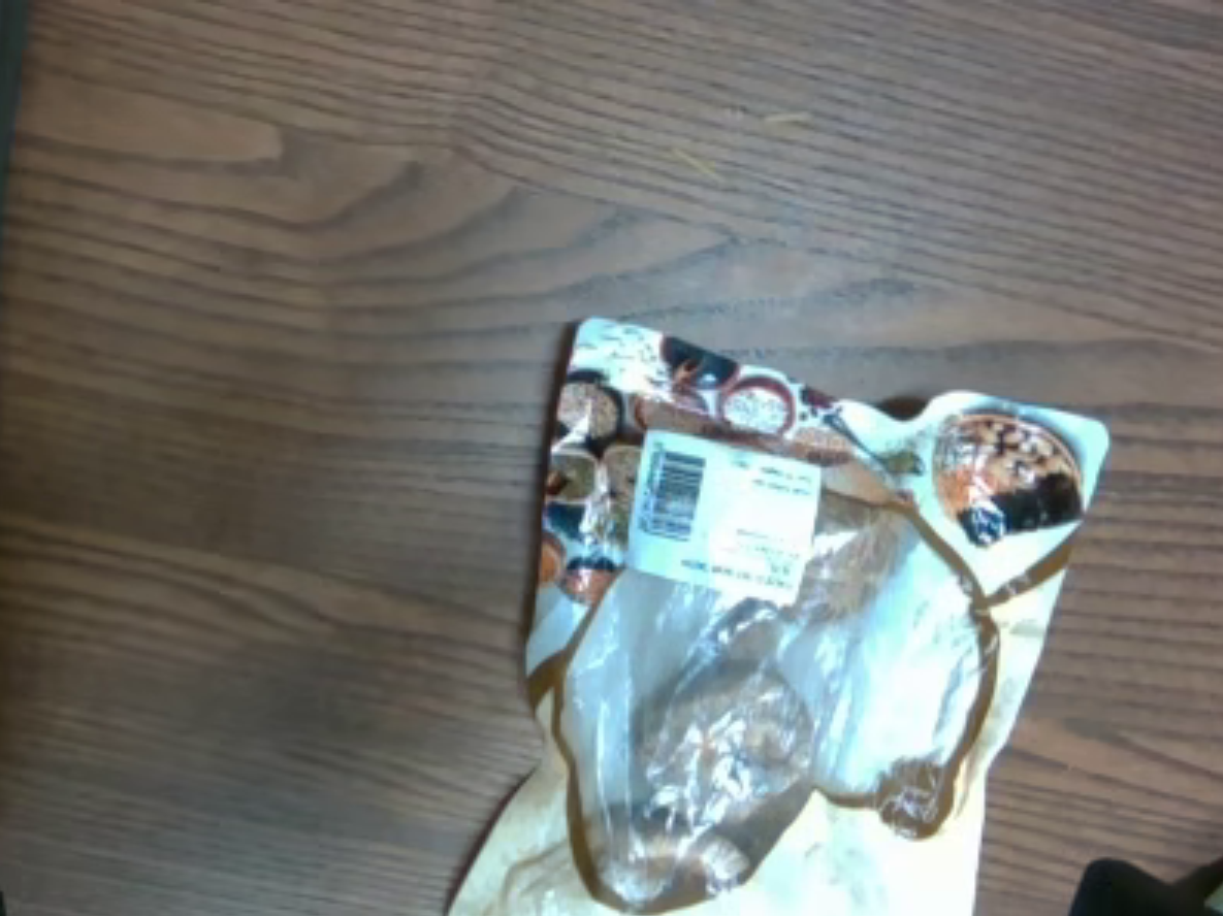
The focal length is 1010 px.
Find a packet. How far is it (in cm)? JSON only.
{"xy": [803, 561], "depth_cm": 27.7}
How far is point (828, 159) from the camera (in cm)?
29.1
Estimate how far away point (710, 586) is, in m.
0.28
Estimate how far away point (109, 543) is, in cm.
29.6
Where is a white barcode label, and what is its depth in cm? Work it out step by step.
Location: (726, 499)
Edge pixels: (635, 498), (808, 535)
Size in the image = sqrt((808 - 635)^2 + (535 - 498)^2) = 177 px
True size: about 4.8 cm
Depth = focal length * true size / size in the image = 1010 * 4.8 / 177 = 27.4 cm
